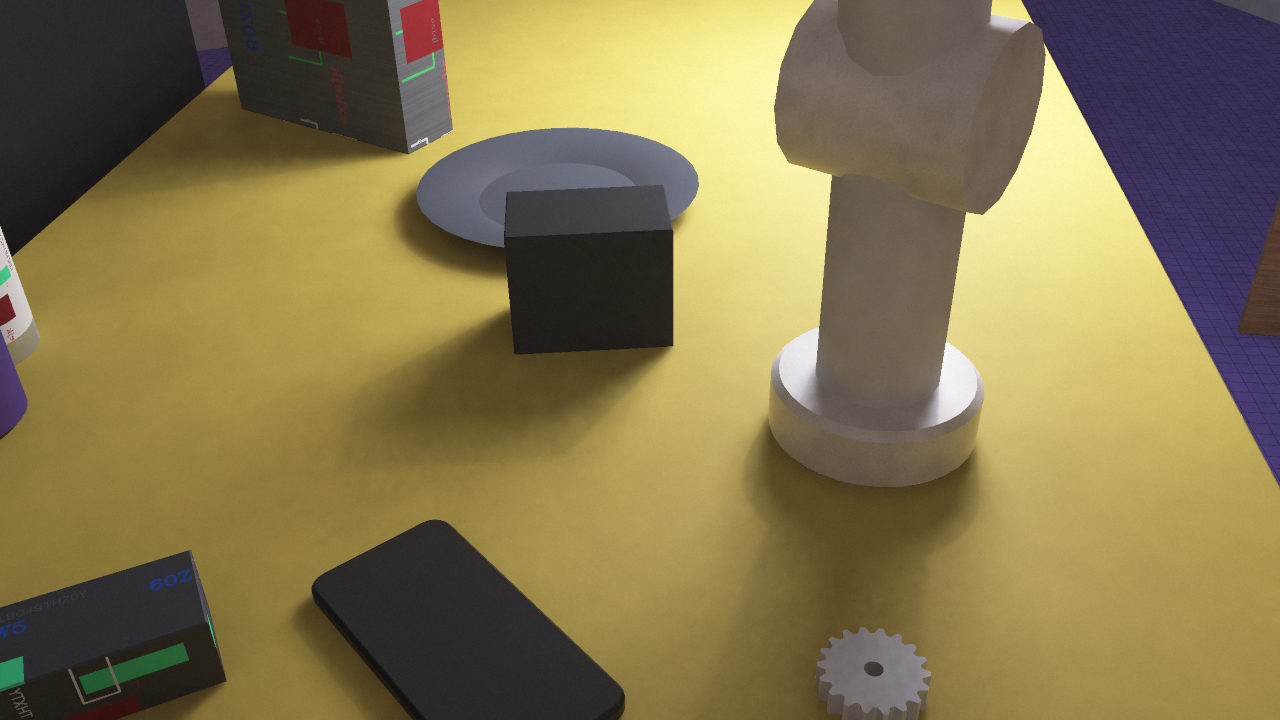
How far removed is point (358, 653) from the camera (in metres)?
0.484

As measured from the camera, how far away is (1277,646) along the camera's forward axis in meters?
0.482

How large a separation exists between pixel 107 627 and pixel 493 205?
442 mm

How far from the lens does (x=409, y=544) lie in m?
0.530

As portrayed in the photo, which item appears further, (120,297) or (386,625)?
(120,297)

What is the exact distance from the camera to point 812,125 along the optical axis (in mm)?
499

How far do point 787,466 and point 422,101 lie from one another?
18.84 inches

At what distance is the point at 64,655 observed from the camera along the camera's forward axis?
1.454 ft

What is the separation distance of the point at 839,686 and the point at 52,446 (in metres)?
0.424

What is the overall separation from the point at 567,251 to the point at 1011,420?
255 millimetres

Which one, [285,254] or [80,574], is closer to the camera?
[80,574]

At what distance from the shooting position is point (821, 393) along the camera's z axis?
0.577 meters

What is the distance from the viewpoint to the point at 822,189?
84.8cm

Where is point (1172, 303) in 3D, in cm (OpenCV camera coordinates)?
(32.5, -3.5, 70.9)

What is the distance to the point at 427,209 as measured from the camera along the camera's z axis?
800 mm

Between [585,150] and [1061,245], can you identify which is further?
[585,150]

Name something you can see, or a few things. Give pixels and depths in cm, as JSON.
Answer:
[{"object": "phone", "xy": [459, 635], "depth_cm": 48.4}, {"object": "box", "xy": [589, 269], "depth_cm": 64.5}]

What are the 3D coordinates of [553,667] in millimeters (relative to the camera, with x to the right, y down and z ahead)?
(-35, 124, 469)
